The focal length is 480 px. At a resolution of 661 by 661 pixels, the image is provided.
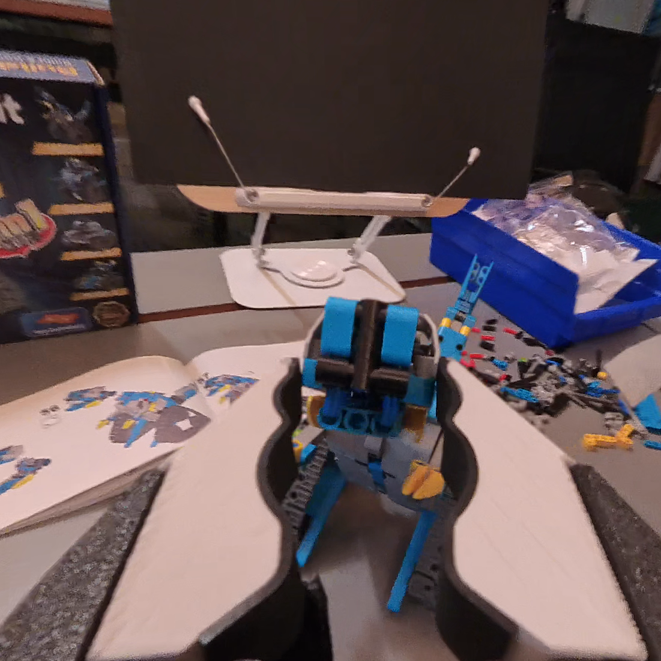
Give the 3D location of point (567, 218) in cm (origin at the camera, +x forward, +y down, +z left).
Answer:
(66.6, -14.6, -32.9)

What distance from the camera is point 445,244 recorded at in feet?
2.392

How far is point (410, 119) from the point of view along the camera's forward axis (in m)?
0.557

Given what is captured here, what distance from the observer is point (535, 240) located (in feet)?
2.144

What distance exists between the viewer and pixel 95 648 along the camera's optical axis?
0.059m

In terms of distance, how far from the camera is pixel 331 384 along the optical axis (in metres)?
0.126

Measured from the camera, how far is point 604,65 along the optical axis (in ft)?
4.815

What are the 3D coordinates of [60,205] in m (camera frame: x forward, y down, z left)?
(0.448, -0.096, 0.218)

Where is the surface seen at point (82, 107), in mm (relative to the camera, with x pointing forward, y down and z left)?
(417, -160, 181)

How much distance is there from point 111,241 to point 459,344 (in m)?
0.330

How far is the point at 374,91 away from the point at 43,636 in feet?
1.843

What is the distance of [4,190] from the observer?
0.424 m

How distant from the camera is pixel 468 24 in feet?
1.837

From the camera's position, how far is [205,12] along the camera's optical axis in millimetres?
494
